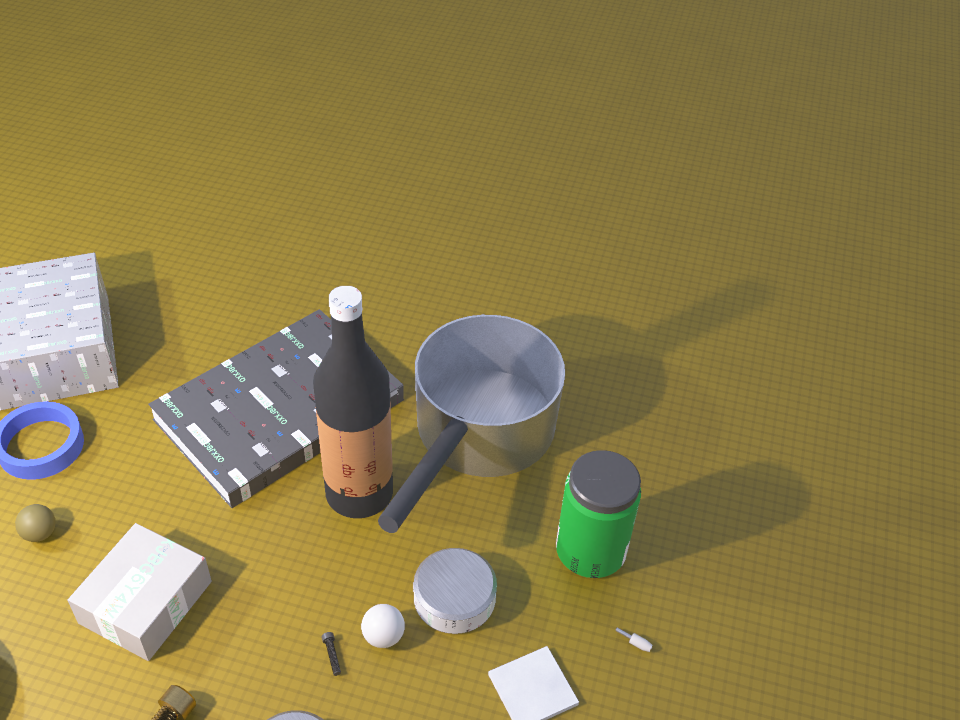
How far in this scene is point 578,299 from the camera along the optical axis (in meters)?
1.455

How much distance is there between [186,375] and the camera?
1.338 metres

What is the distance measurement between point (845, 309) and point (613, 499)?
0.566 meters

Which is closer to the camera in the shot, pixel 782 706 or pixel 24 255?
pixel 782 706

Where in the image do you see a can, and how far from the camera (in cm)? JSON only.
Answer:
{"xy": [455, 590], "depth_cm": 110.8}

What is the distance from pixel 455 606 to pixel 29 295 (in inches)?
25.36

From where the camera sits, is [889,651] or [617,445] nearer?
[889,651]

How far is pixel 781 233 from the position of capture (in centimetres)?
156.4

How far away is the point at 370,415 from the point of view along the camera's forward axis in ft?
3.560

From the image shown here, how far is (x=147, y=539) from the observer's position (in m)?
1.121

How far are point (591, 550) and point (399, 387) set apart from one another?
1.053ft

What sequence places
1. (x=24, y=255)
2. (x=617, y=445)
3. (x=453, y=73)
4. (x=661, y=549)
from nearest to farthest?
(x=661, y=549)
(x=617, y=445)
(x=24, y=255)
(x=453, y=73)

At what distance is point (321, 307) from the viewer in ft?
4.681

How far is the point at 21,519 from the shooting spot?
114.4 centimetres

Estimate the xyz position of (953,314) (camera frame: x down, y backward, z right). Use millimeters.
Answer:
(-61, -1463, 633)

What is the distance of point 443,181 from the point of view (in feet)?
5.302

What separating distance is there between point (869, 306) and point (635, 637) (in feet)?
2.043

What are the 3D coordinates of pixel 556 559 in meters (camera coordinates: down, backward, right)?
(0.215, -1.178, 0.082)
